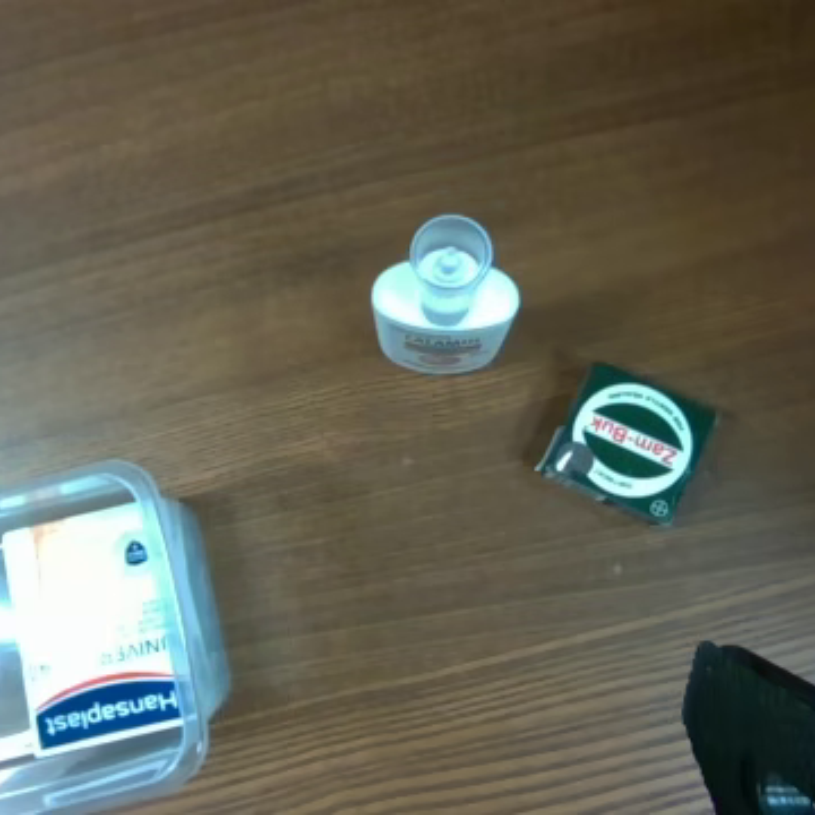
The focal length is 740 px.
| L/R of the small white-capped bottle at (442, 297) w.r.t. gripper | Right. |
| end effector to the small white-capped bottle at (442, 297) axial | 20.9cm. |
